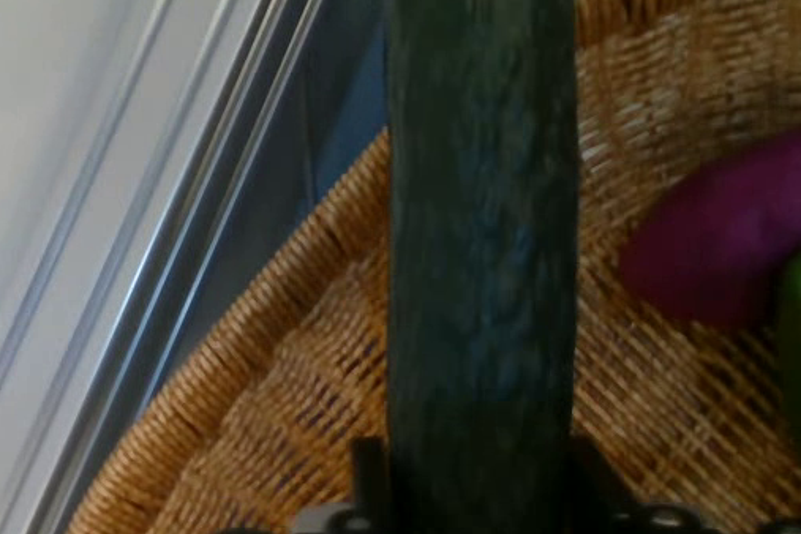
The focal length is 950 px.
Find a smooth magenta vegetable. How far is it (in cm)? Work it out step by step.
Pixel: (708, 255)
Opposite edges: (678, 318), (762, 143)
Apparent span = √((762 − 678)² + (318 − 143)²) = 194 px
Physical span ≈ 5.0 cm
Distance from the camera = focal length × physical span ÷ apparent span = 950 × 5.0 ÷ 194 = 24.5 cm
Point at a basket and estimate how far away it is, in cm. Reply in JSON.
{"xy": [686, 29], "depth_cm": 25.6}
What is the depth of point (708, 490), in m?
0.274
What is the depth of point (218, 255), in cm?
46.1
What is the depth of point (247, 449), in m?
0.295
